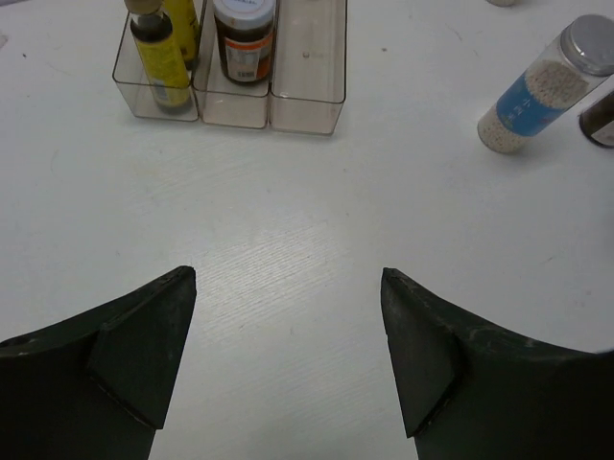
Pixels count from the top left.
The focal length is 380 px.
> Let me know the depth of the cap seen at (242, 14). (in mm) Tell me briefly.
Approximately 361 mm.
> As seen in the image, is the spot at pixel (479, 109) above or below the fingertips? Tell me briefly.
In the image, the spot at pixel (479, 109) is above the fingertips.
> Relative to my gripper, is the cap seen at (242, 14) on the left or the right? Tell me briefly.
Left!
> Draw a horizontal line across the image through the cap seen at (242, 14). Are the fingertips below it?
Yes.
